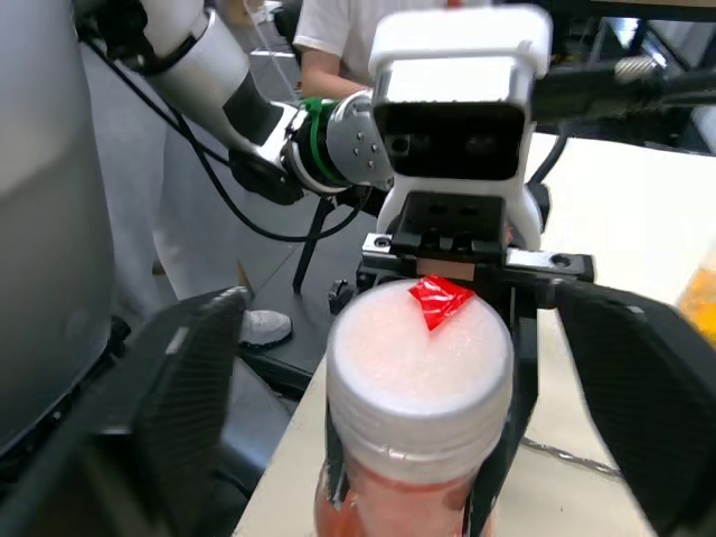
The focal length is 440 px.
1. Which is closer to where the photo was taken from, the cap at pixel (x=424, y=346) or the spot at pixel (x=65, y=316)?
The cap at pixel (x=424, y=346)
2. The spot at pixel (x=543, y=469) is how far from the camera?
25.4 centimetres
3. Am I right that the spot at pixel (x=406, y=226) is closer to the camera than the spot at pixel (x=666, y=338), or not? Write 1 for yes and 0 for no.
0
